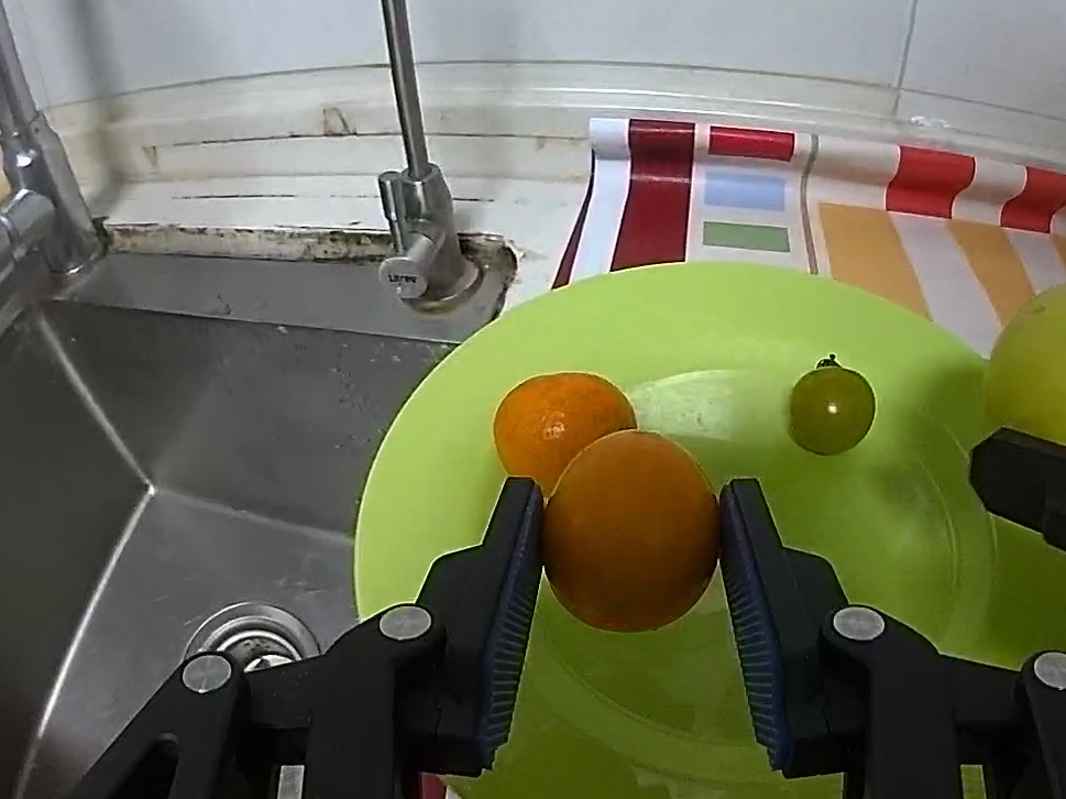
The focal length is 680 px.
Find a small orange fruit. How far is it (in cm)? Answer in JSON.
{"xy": [628, 533], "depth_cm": 10.5}
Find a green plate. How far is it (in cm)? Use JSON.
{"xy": [635, 777], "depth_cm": 13.1}
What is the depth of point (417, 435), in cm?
19.8
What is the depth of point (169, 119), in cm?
35.4
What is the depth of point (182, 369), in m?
0.323
